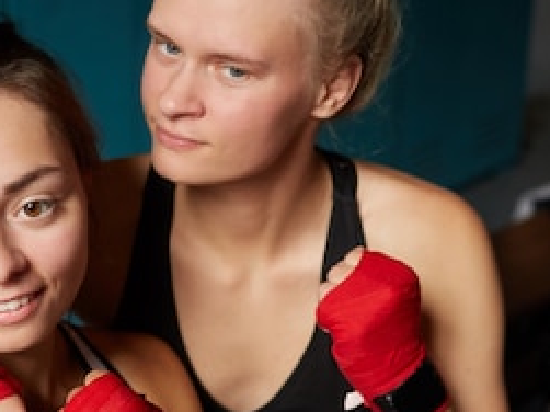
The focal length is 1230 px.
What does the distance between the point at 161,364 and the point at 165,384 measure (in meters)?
0.04

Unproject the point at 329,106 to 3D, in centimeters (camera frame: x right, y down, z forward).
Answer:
(7, -13, 167)

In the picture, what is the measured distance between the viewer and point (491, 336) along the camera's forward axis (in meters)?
1.70

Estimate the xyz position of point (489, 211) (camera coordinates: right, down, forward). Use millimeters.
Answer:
(732, 21, 4259)

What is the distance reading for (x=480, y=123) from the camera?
443 cm

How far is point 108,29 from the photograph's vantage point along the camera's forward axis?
3.10 m

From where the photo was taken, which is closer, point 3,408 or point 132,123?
point 3,408

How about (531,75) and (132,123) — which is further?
(531,75)

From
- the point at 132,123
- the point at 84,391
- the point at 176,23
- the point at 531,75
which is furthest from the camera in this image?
the point at 531,75

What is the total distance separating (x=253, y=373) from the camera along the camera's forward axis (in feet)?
5.45

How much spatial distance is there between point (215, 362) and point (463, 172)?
2.88 metres

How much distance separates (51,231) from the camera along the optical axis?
1.21 metres

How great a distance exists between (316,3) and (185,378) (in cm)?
50

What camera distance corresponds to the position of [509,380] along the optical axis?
2.73 m

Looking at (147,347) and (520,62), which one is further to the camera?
(520,62)

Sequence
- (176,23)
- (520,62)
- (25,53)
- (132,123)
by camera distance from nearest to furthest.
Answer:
(25,53) < (176,23) < (132,123) < (520,62)

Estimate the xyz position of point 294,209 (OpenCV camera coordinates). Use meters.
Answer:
(0.03, 0.00, 1.71)

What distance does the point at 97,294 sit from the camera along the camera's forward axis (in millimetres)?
1693

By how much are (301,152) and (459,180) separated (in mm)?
2817

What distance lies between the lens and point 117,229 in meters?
1.72

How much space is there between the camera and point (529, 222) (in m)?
3.23

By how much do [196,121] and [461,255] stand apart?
425 mm

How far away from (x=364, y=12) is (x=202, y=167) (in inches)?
12.0
